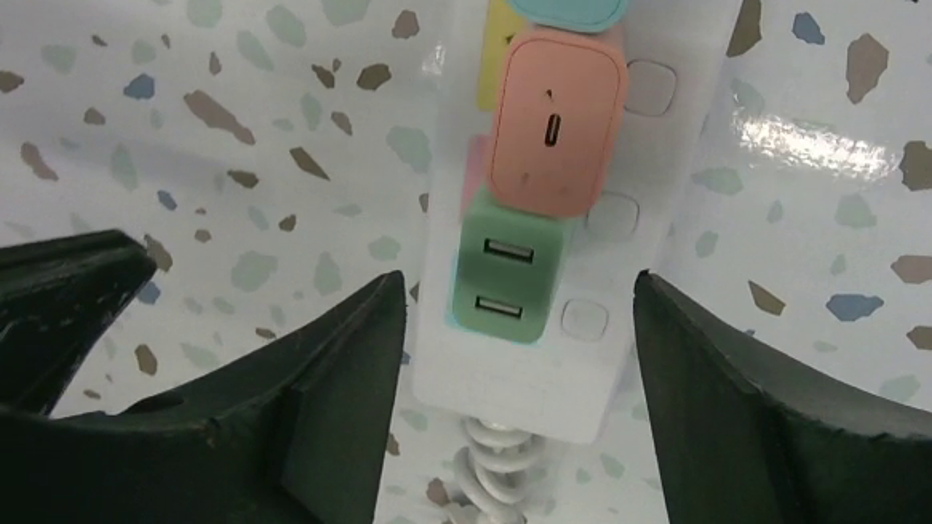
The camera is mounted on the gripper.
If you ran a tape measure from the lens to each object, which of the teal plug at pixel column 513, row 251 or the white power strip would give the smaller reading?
the teal plug
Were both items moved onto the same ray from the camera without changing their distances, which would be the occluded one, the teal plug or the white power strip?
the white power strip
